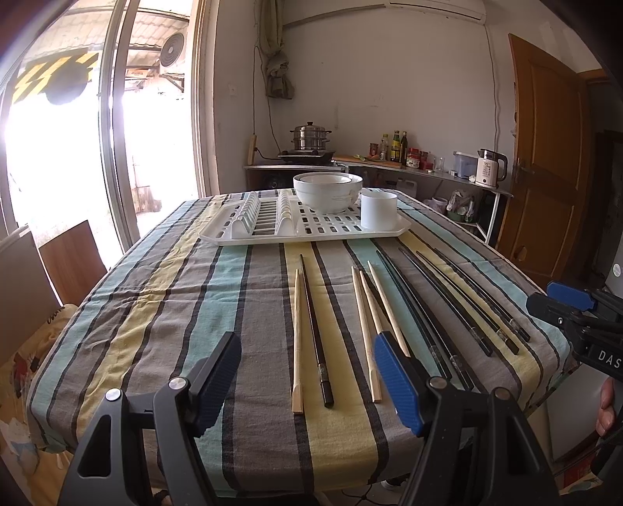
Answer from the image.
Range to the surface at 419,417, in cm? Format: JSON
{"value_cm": 6.0}
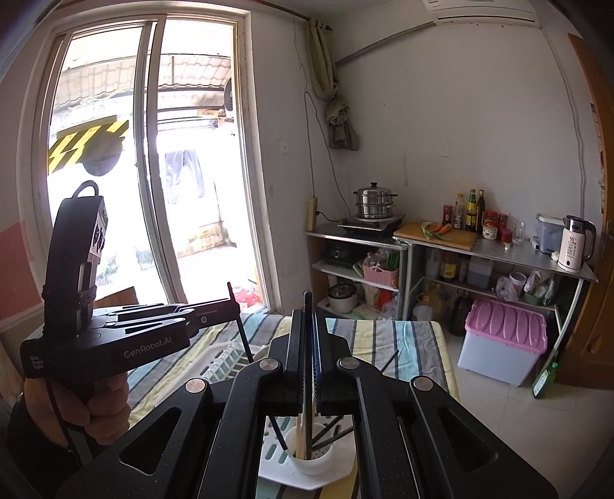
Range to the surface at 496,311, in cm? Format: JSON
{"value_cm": 102.4}
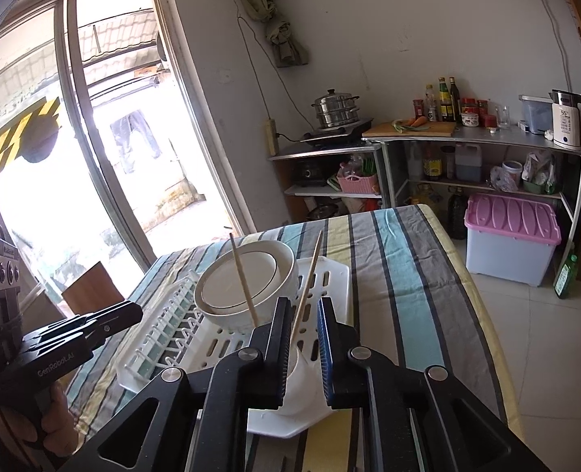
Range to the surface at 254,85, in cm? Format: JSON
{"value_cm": 135.9}
